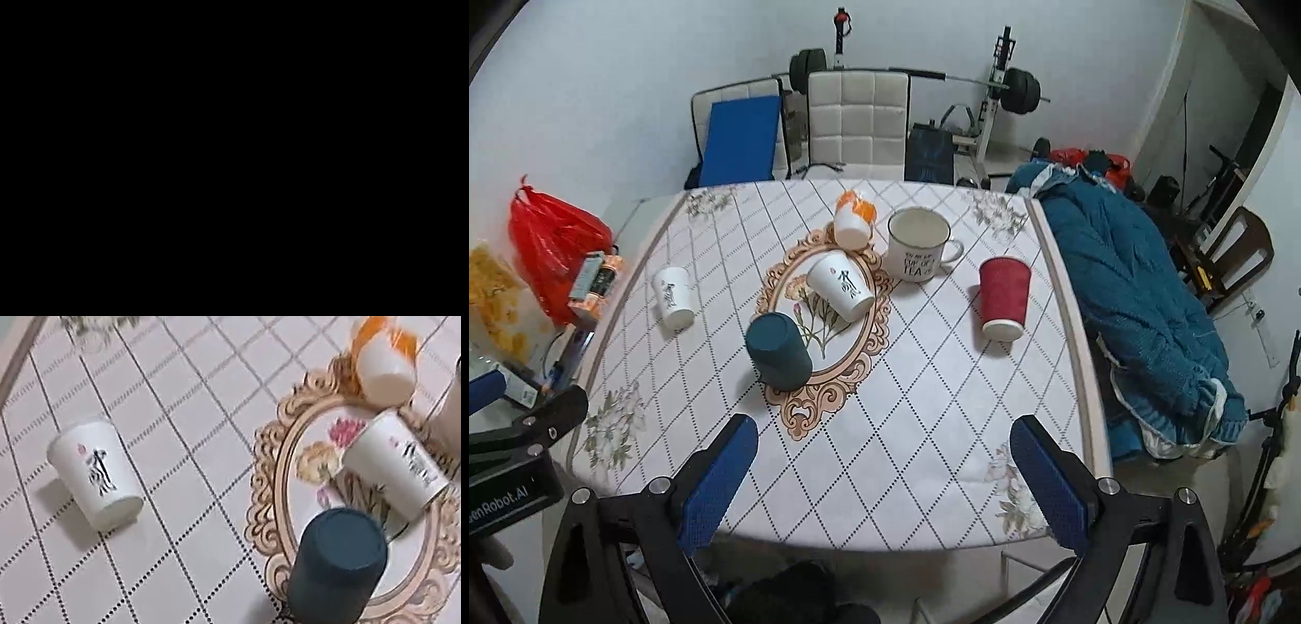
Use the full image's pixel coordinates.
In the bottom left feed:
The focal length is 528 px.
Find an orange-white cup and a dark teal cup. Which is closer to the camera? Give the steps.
Orange-white cup: pixel (387, 361), depth: about 48.7 cm
Dark teal cup: pixel (337, 568), depth: about 34.3 cm
Comparison: 34.3 < 48.7
Answer: dark teal cup
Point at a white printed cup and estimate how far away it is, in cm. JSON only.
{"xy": [396, 468], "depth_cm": 43.4}
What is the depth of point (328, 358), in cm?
57.5
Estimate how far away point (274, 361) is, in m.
0.578
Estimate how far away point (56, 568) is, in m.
0.476
